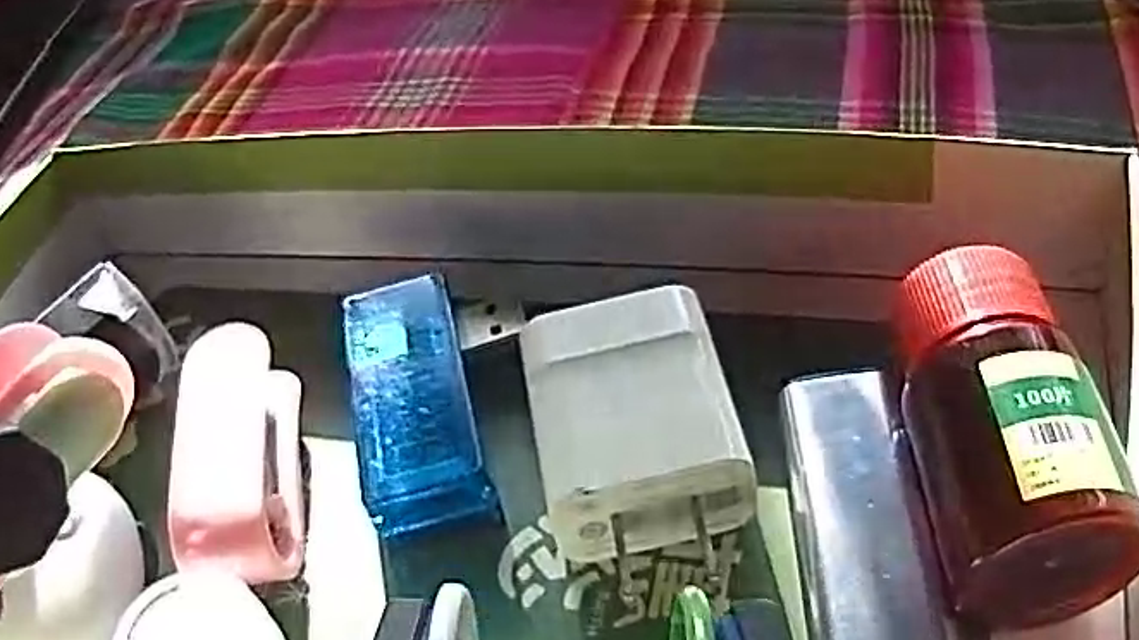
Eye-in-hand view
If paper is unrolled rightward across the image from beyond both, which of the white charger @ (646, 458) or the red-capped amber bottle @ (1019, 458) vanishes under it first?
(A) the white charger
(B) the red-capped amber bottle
A

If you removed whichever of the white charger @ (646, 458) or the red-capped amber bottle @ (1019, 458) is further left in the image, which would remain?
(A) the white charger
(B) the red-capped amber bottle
B

